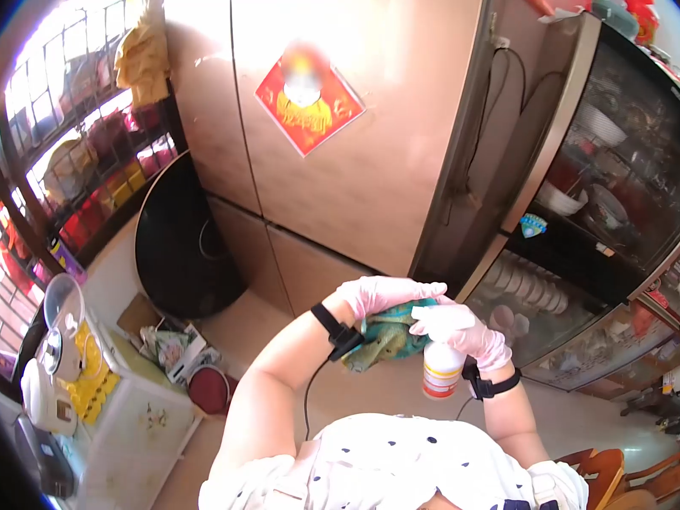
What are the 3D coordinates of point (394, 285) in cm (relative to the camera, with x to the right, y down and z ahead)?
(8.0, 4.5, 37.7)

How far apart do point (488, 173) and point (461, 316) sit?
816 millimetres

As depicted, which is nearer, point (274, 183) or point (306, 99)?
point (306, 99)

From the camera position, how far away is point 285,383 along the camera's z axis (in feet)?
1.133

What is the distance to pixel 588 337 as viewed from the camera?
28.53 inches

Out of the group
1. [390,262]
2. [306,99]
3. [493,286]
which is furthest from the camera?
[493,286]

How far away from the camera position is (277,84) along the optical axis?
455 mm

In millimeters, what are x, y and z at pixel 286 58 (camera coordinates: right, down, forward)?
(-116, -382, 401)

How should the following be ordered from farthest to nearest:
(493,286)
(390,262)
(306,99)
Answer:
(493,286), (390,262), (306,99)

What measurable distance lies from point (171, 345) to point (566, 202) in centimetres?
150.2

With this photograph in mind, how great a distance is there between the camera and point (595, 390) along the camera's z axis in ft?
3.148

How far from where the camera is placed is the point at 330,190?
1.961 feet

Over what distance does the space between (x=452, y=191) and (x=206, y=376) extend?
1.413m

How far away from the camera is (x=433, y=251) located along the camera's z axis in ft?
4.558

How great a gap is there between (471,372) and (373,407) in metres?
1.118

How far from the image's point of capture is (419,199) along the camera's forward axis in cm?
52.6

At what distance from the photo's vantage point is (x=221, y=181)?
0.854m

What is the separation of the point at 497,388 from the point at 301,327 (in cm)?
33.1

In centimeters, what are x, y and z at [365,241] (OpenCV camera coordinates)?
(6.6, -3.4, 66.5)

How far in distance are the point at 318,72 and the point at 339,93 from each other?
0.196 feet

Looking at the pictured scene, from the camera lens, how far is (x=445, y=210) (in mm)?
1122
